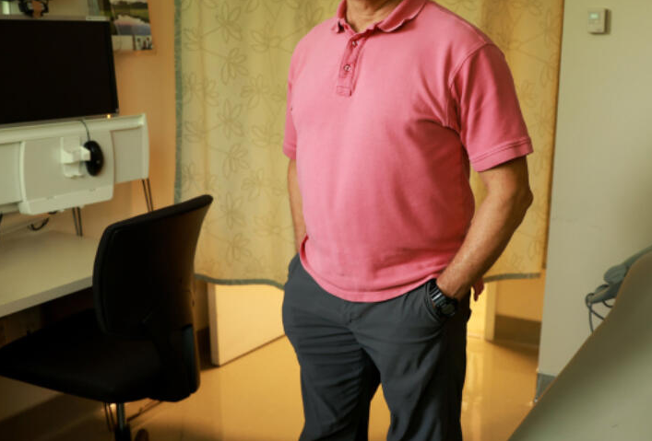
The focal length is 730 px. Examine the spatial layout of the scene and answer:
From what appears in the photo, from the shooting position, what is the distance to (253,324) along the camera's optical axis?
3.17 metres

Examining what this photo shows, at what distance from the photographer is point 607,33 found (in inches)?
86.6

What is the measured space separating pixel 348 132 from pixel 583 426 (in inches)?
29.7

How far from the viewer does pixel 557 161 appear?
7.77 feet

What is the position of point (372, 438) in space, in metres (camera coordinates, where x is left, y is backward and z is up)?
(-0.16, -2.47, -0.75)

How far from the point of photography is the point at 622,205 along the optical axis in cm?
228

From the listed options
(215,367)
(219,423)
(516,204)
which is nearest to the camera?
(516,204)

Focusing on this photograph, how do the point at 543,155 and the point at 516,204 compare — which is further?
the point at 543,155

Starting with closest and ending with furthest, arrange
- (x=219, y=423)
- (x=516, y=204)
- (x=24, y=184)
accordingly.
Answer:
(x=516, y=204) < (x=24, y=184) < (x=219, y=423)

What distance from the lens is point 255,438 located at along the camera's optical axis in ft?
8.20

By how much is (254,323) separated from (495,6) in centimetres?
166

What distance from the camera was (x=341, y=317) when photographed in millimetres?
1509

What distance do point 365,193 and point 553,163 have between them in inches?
47.5

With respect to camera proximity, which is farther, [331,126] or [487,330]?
[487,330]

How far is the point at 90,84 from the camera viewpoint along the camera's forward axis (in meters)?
2.43

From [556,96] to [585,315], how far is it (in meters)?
0.77

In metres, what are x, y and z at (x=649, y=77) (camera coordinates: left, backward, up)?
(-1.00, -2.16, 0.44)

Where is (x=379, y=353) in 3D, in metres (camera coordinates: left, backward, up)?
(-0.11, -1.48, -0.27)

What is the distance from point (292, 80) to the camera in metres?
1.66

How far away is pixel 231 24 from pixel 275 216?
71 cm

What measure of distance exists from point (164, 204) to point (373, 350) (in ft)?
5.54

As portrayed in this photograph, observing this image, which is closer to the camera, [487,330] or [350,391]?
[350,391]

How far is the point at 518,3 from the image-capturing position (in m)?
2.37
